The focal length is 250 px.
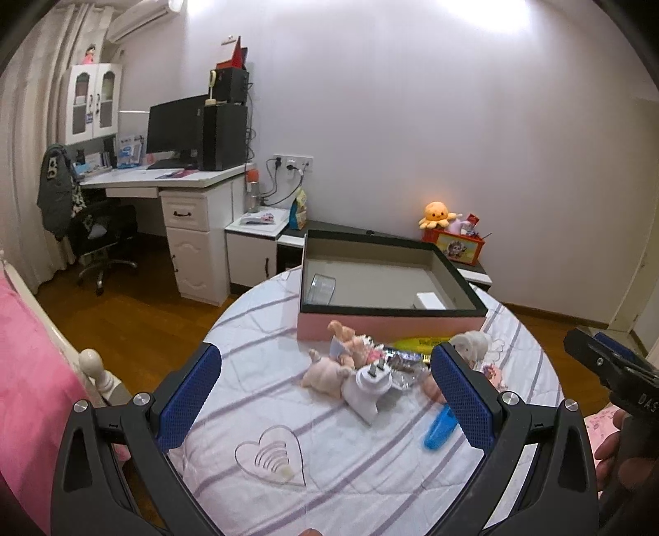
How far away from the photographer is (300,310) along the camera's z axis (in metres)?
0.303

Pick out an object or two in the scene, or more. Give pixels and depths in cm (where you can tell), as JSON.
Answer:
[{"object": "white charger", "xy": [429, 300], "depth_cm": 38.5}, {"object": "pink bed", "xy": [29, 392]}, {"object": "blue marker", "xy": [441, 427], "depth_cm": 20.8}, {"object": "white plug adapter", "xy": [368, 386], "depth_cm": 22.4}]

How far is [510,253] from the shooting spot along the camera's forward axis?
4.607 ft

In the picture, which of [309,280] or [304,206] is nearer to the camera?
[309,280]

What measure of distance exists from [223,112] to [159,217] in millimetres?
1181

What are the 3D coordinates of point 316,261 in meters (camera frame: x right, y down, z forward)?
(-0.014, -0.019, 0.495)

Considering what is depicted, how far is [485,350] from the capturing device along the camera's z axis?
291mm

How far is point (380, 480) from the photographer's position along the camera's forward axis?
0.170 meters

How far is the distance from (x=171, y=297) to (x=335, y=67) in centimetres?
167.9

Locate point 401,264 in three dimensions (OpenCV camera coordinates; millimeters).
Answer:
(166, -15, 524)

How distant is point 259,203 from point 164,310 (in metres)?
0.888

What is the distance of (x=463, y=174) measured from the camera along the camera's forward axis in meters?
1.255

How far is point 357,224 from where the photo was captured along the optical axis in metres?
1.533

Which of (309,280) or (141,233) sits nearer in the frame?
(309,280)

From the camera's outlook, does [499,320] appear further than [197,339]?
No

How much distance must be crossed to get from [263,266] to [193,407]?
1306mm

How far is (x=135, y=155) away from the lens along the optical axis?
1.473 metres

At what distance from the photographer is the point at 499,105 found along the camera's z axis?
982 millimetres
